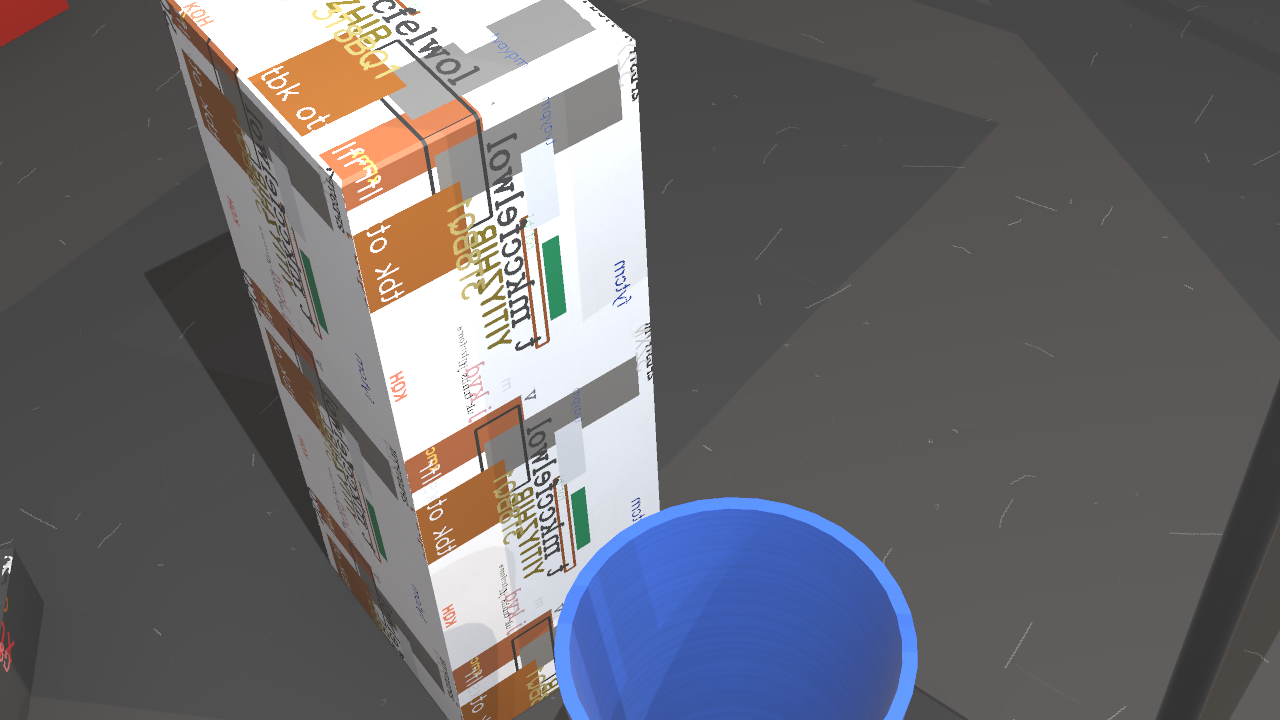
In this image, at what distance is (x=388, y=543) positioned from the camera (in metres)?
0.42

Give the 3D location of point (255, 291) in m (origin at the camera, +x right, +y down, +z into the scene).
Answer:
(-0.089, -0.016, 0.409)

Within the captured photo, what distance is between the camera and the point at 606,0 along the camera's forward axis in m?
0.67

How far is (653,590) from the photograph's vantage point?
38.4 centimetres

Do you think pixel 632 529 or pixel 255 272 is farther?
pixel 255 272

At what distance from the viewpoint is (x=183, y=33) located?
0.35m

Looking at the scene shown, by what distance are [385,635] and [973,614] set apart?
0.530ft

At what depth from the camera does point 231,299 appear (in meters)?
0.57

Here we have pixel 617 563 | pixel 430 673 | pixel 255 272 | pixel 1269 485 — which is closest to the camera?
pixel 1269 485

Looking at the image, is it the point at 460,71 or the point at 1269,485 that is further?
the point at 460,71

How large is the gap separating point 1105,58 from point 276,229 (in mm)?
372

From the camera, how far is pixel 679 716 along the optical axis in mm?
419

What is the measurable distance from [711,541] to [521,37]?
0.12 meters

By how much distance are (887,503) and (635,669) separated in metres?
0.14

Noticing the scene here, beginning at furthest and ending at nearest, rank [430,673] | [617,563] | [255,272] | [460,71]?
1. [430,673]
2. [255,272]
3. [617,563]
4. [460,71]

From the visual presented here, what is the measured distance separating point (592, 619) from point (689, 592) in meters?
0.03

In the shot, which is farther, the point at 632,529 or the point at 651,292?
the point at 651,292

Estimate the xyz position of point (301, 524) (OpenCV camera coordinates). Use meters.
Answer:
(-0.098, 0.048, 0.512)

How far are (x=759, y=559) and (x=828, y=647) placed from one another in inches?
1.05

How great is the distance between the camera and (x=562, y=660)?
0.35m

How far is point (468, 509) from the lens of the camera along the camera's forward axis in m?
0.39

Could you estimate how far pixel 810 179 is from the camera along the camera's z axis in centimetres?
59.8

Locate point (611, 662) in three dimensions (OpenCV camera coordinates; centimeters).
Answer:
(-0.6, 6.6, 38.4)
